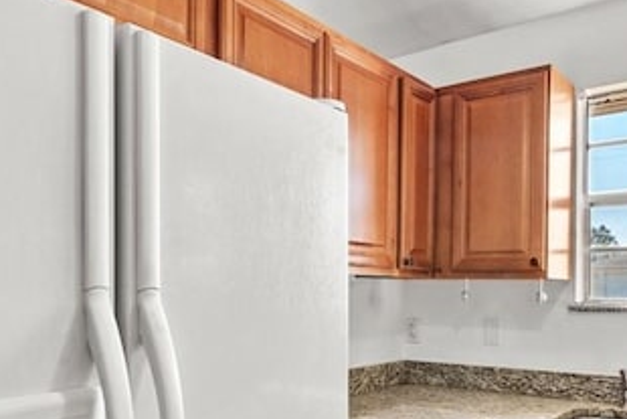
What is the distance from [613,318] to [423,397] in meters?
0.84

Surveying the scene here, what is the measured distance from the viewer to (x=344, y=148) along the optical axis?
1.20m

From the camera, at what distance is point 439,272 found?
2.68 metres

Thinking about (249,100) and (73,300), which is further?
(249,100)

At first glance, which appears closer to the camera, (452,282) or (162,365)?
(162,365)

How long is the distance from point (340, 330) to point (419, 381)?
2041 millimetres

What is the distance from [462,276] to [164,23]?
1.61 meters

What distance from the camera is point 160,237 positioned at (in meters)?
0.80

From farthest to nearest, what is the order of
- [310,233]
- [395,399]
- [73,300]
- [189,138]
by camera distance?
[395,399]
[310,233]
[189,138]
[73,300]

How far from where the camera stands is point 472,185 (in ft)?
8.80

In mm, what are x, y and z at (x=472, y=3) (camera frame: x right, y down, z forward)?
(652, -834, 2754)

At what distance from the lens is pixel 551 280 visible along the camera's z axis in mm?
2643

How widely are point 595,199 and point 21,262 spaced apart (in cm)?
265

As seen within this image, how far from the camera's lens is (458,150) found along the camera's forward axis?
2.73m

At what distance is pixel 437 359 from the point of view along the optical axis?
3.00 m

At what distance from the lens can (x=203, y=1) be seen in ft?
5.63

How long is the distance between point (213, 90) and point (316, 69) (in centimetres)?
124

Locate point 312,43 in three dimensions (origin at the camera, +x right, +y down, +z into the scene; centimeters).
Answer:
(-1, -52, 210)

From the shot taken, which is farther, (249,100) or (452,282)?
(452,282)

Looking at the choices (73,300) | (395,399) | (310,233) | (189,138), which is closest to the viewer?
(73,300)

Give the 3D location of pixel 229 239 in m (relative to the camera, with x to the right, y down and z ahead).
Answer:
(-0.12, 0.05, 0.90)

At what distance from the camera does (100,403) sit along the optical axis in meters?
0.69

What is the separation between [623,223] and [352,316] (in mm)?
1220
